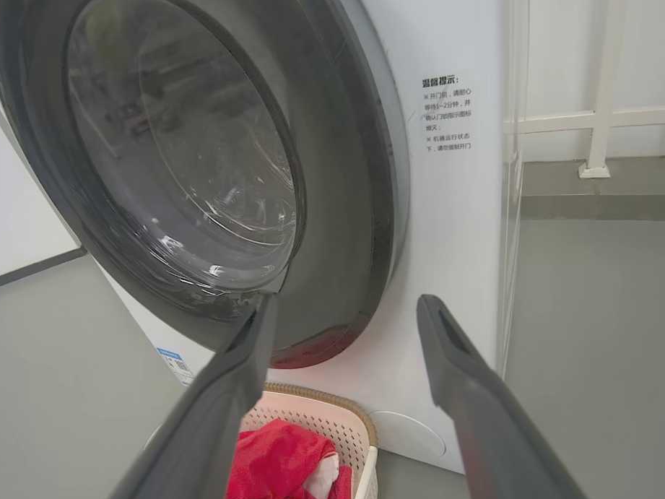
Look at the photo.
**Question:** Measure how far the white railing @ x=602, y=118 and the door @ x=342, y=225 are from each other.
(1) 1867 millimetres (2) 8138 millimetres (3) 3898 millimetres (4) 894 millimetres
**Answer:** 4

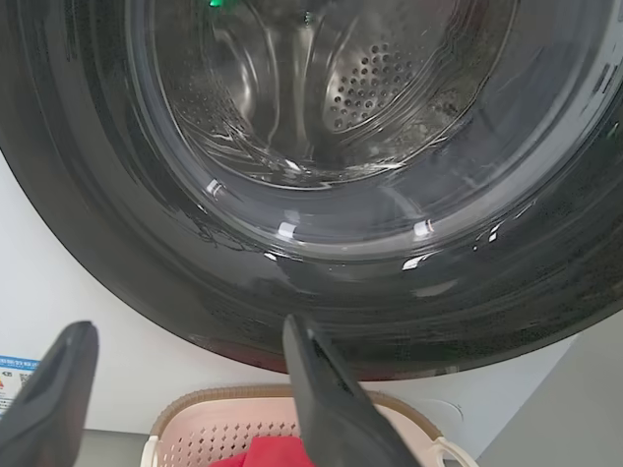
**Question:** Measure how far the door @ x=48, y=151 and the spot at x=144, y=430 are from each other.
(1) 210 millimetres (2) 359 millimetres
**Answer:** 2

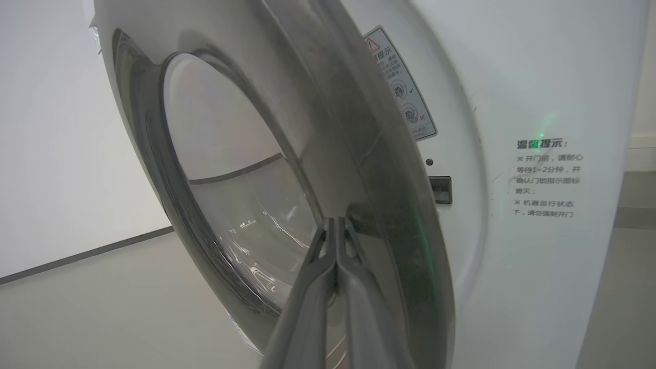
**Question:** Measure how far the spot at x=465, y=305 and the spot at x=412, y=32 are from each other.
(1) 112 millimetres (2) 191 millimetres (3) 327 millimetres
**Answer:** 2

